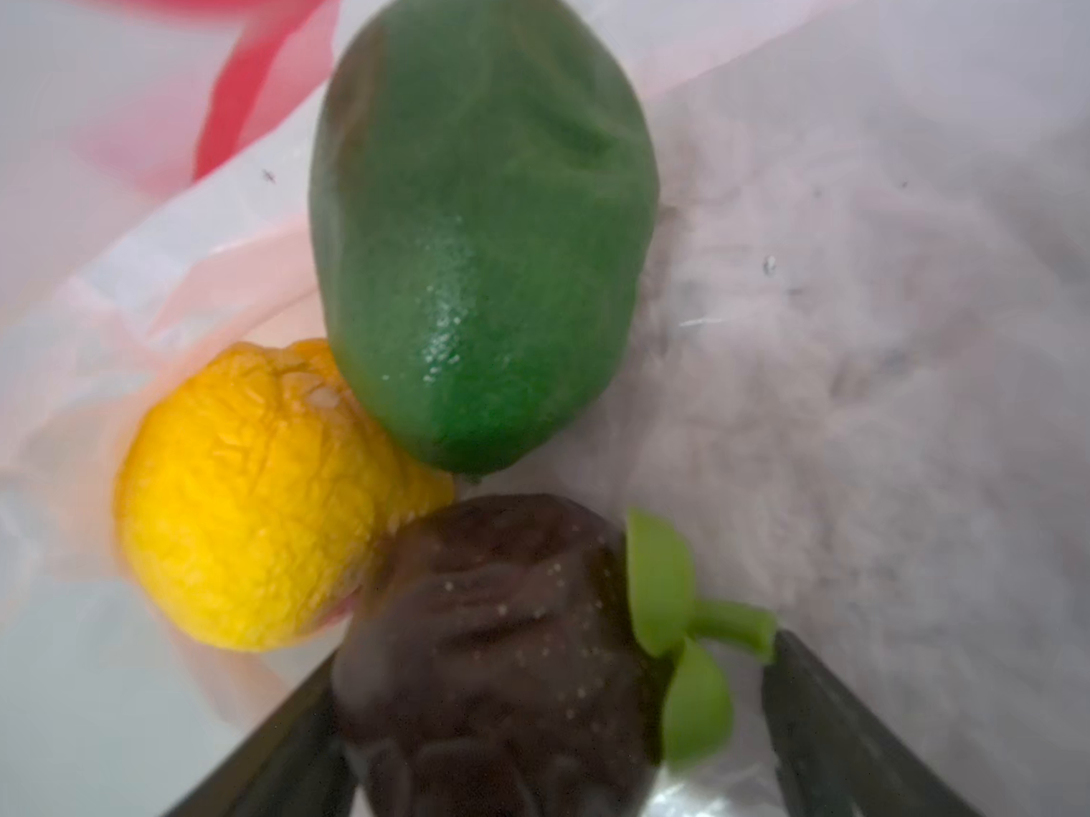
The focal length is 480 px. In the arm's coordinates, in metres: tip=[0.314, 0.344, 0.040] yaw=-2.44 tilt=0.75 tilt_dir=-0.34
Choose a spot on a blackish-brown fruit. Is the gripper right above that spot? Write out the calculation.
Blackish-brown fruit: pixel (482, 627)
Where the gripper would land: (565, 658)
Offset right in the picture ≈ 0.002 m
Offset up in the picture ≈ 0.014 m
Picture right, in the arm's axes = (cos(yaw), sin(yaw)) = (cos(-2.44), sin(-2.44)) = (-0.764, -0.645)
Picture up, in the arm's axes = (-sin(yaw), cos(yaw)) = (0.645, -0.764)
Move = offset right × picture right + offset up × picture up = 0.002 × (-0.764, -0.645) + 0.014 × (0.645, -0.764) = (0.008, -0.012) m
Target = tip + move = (0.314, 0.344) + (0.008, -0.012) = (0.322, 0.332) m
Distance to move = √(0.008² + (-0.012)²) = 0.014 m
Lined up (within 0.02 m)? 0.014 < 0.02, so yes
